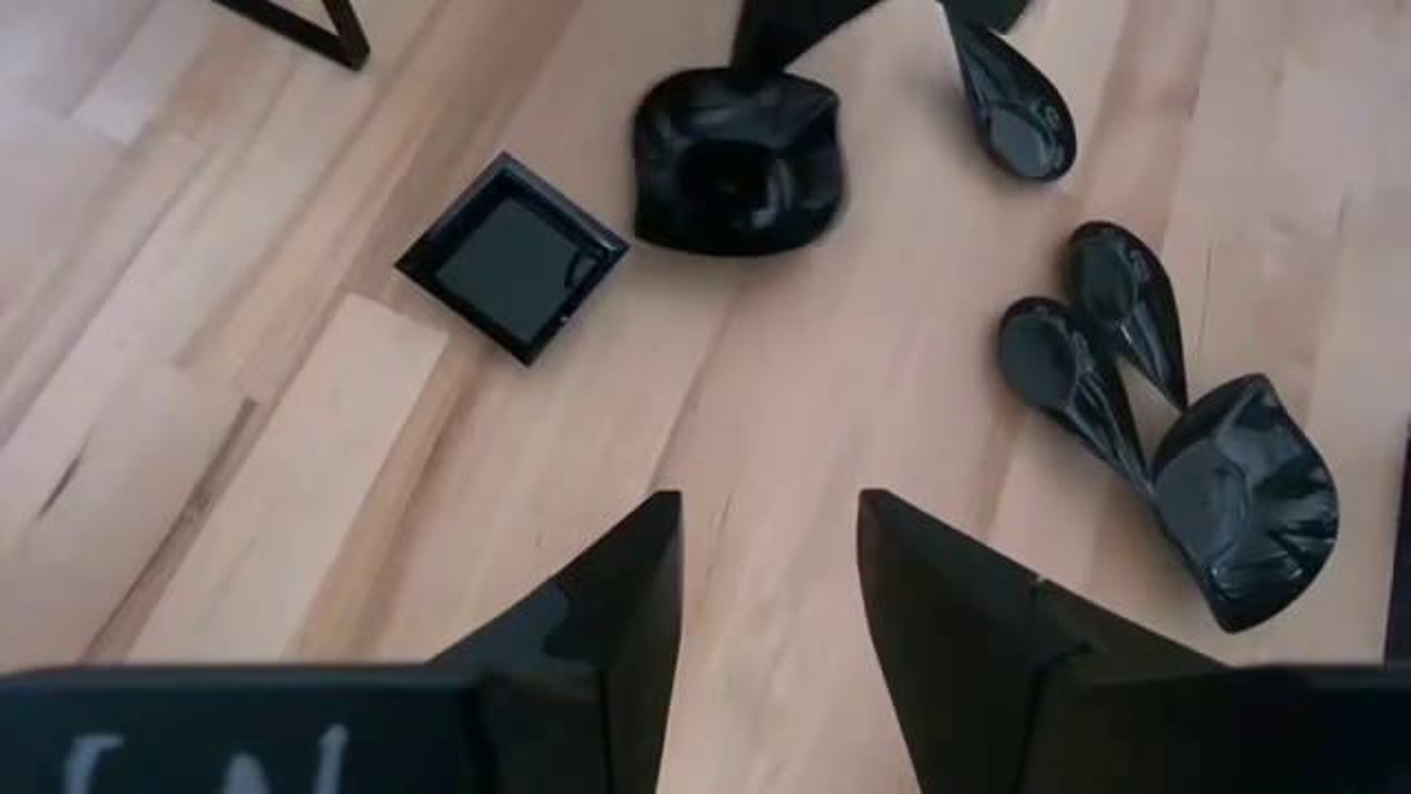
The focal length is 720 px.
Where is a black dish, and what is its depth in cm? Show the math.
Position in the image: (737, 155)
Endpoints: (636, 162), (841, 162)
Size in pixels = 841 - 636 = 205 px
Physical size ≈ 8.5 cm
Depth = focal length · physical size / size in pixels = 720 · 8.5 / 205 = 29.9 cm
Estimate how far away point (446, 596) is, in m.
0.254
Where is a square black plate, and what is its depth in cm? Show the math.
Position in the image: (512, 256)
Endpoints: (450, 208), (578, 306)
Size in pixels = √((578 - 450)² + (306 - 208)²) = 161 px
Physical size ≈ 6.1 cm
Depth = focal length · physical size / size in pixels = 720 · 6.1 / 161 = 27.3 cm
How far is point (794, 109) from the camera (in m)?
0.288
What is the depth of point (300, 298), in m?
0.266
